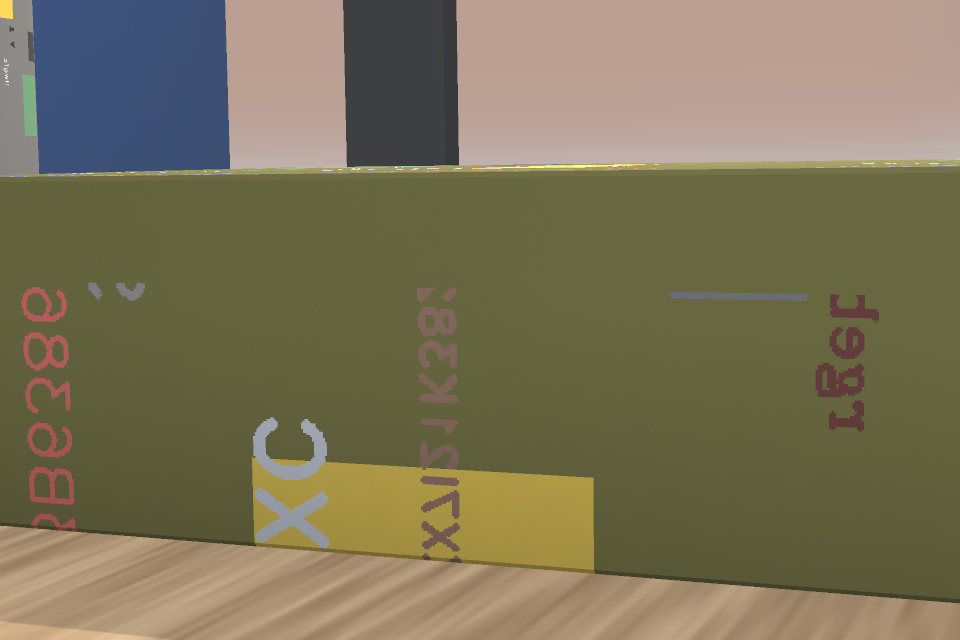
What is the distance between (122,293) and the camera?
10.35 inches

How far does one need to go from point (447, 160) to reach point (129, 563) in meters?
2.798

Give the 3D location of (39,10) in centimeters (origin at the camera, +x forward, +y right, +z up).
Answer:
(117.5, -31.6, 22.2)

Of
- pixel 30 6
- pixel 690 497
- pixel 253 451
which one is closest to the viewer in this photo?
pixel 690 497

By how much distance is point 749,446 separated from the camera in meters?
0.229

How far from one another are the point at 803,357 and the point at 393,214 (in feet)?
0.210

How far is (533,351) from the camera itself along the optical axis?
0.783 ft

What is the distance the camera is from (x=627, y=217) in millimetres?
232

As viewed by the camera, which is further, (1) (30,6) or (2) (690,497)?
(1) (30,6)

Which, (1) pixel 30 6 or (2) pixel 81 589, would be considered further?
(1) pixel 30 6

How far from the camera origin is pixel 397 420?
9.75 inches

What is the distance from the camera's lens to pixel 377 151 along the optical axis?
3068mm

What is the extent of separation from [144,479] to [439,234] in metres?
0.066

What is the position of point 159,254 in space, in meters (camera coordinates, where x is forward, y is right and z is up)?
(0.260, -0.051, 0.010)

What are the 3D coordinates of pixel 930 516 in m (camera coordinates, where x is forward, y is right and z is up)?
(0.221, 0.061, -0.026)

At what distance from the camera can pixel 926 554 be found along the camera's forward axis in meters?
0.221

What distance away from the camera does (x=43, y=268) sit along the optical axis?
26.8 centimetres

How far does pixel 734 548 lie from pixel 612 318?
0.037 meters

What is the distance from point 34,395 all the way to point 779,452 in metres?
0.123

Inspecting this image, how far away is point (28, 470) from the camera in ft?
0.895

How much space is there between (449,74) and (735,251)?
9.308 feet

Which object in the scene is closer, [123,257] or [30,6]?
[123,257]

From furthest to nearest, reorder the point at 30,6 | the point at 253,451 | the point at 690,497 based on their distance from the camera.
the point at 30,6
the point at 253,451
the point at 690,497
